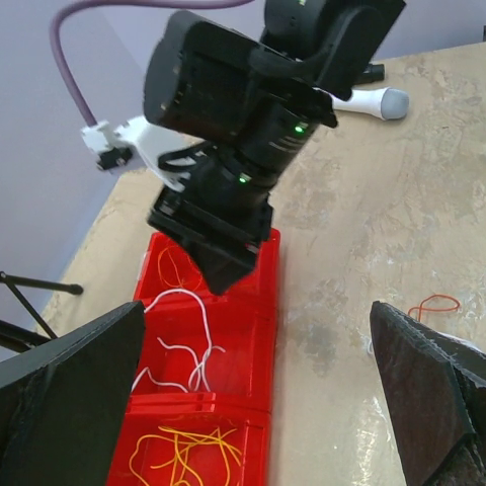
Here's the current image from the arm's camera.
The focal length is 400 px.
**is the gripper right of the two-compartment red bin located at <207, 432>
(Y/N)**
Y.

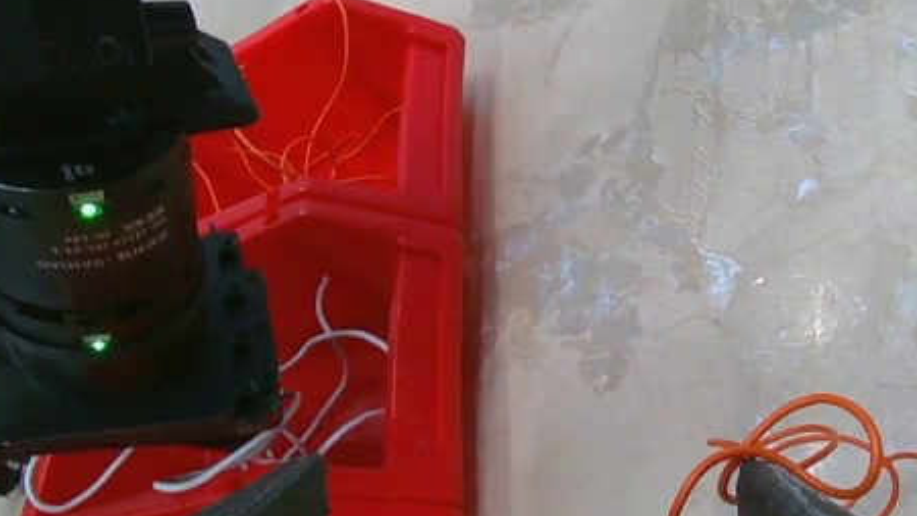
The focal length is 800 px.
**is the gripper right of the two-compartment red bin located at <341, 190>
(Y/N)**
Y.

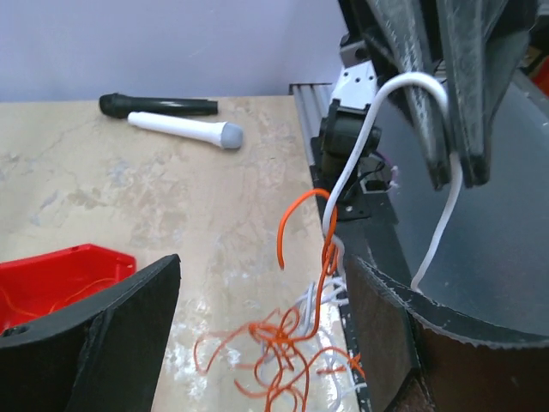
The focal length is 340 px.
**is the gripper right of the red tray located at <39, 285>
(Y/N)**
Y.

